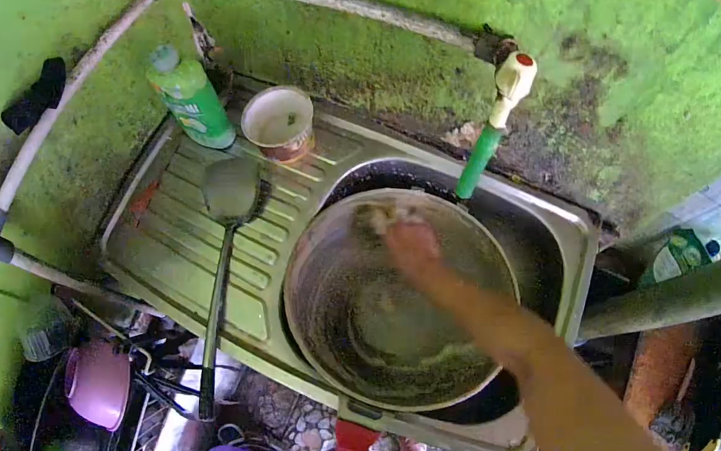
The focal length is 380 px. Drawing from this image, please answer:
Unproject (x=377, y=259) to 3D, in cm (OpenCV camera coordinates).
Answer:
(2.9, 5.6, 62.6)

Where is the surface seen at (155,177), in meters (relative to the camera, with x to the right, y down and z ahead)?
(-0.346, -0.077, 0.567)

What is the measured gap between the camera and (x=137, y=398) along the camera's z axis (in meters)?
0.450

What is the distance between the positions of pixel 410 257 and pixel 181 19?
542mm

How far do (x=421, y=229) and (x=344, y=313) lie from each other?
0.173 metres

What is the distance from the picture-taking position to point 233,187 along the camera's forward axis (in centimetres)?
55.8

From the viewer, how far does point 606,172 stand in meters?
0.433

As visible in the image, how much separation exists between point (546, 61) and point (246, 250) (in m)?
0.456

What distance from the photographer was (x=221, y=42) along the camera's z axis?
1.859 feet

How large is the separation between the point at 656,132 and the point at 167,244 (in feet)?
2.222

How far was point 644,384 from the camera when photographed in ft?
1.955

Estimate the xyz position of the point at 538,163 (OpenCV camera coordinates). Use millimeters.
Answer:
(253, -89, 494)

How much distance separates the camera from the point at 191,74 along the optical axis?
0.415m

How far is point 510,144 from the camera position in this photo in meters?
0.478

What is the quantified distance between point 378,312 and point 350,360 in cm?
9.7

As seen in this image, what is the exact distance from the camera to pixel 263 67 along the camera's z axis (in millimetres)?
583

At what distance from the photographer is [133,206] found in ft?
1.799

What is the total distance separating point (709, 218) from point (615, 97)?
1.377 ft
